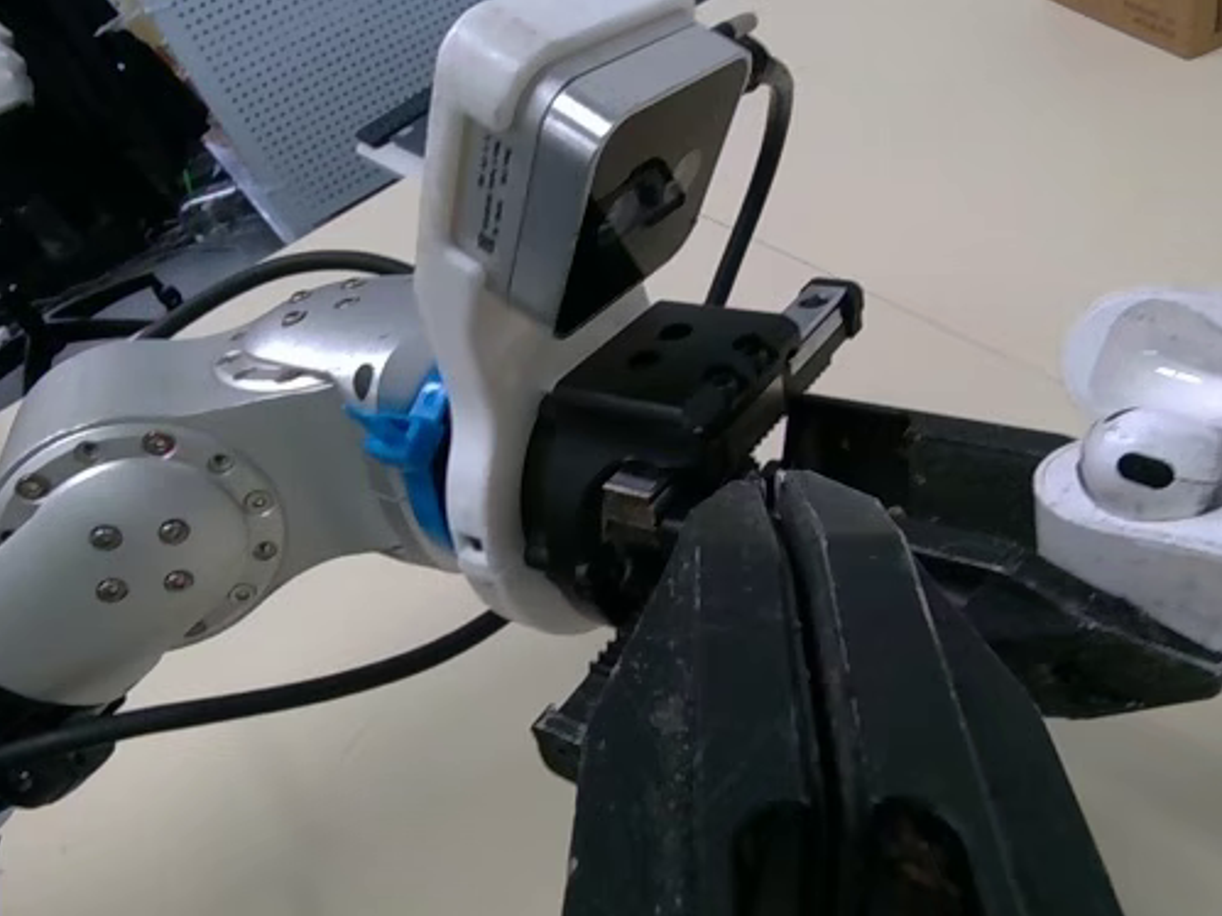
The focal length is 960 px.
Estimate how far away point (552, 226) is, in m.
0.138
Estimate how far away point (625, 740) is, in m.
0.062
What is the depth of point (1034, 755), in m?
0.062
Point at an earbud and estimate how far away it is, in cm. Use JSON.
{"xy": [1152, 469], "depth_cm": 11.8}
